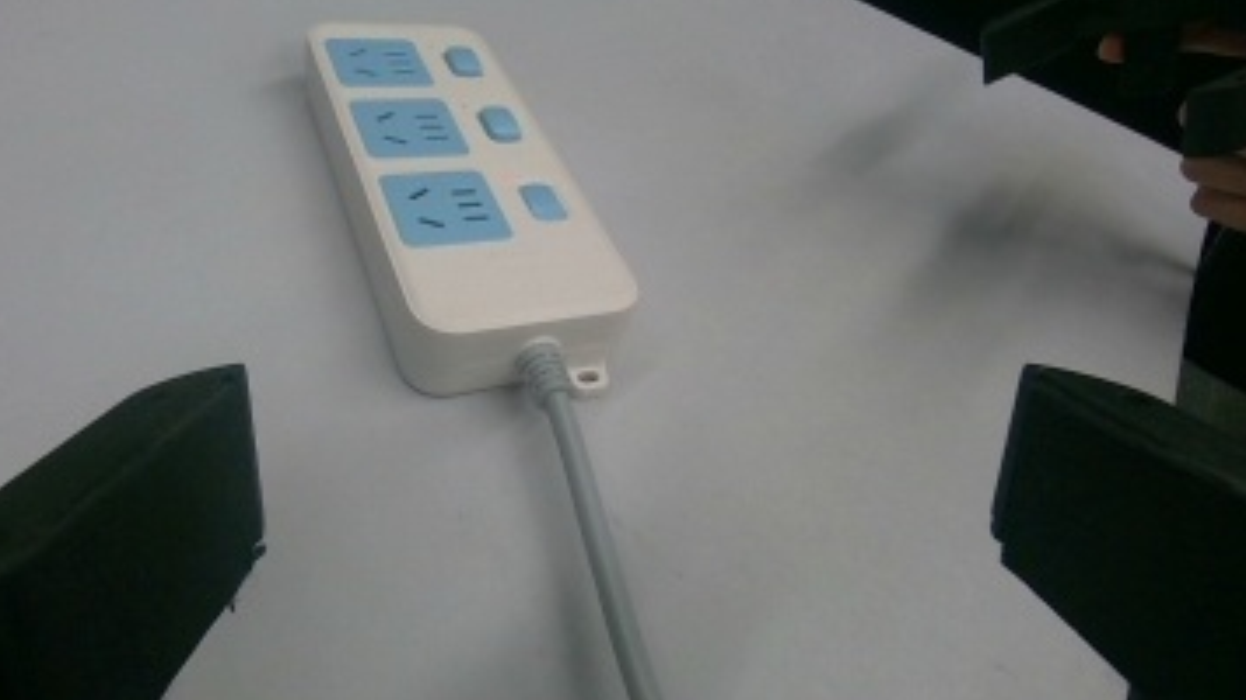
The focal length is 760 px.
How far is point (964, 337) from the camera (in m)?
0.30
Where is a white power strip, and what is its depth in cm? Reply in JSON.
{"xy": [498, 271], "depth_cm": 21.9}
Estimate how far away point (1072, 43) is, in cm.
30.1
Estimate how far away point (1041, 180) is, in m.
0.41
